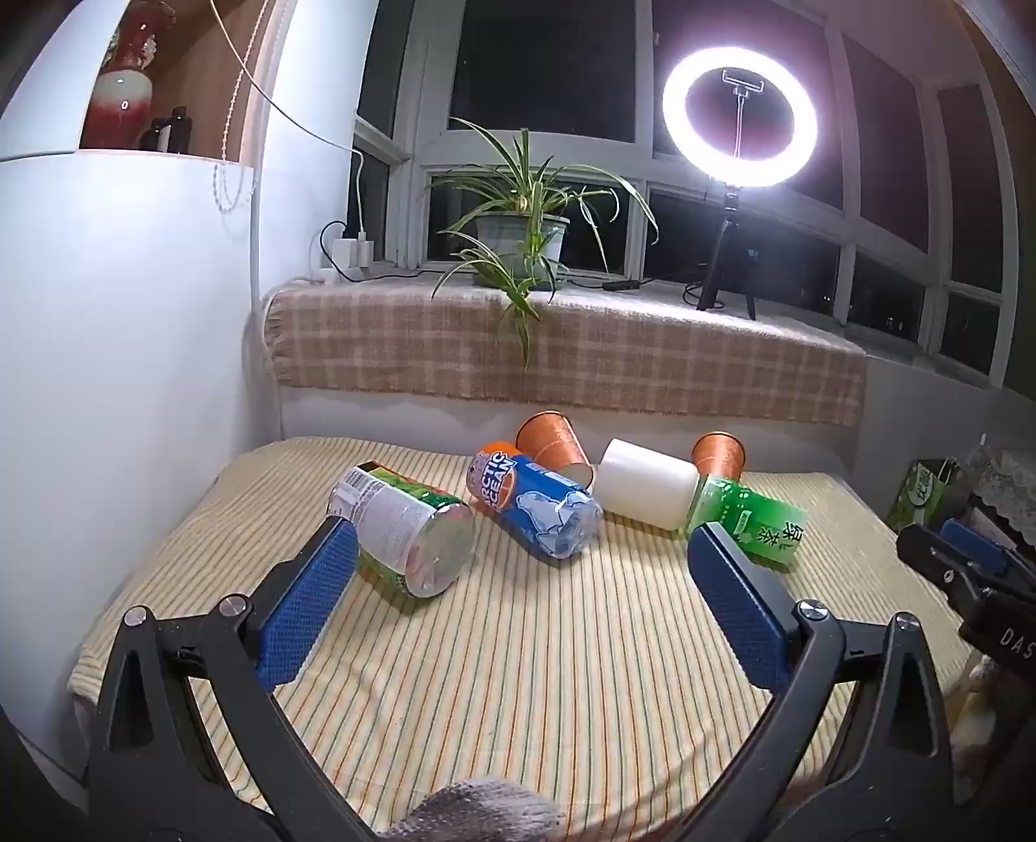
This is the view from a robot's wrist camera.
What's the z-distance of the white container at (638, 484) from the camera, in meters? 0.365 m
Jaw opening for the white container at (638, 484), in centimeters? 7.0 cm
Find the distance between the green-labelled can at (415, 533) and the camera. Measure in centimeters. 24.8 cm
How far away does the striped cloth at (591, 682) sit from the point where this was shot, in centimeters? 21.6 cm
